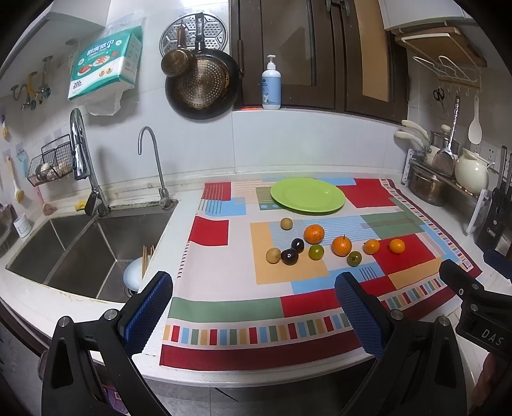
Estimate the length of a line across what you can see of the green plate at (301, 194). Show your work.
Real size ≈ 21.8 cm
Edges: (270, 191), (345, 198)
Size in the image = √((345 − 270)² + (198 − 191)²) = 75 px
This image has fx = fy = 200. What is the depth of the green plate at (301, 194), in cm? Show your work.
Depth = focal length × real size ÷ size in the image = 200 × 21.8 ÷ 75 = 58.1 cm
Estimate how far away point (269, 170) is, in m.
0.640
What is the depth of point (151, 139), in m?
0.544
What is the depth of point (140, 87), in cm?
44.4
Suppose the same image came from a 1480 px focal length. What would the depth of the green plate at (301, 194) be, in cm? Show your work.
Depth = focal length × real size ÷ size in the image = 1480 × 21.8 ÷ 75 = 430.2 cm
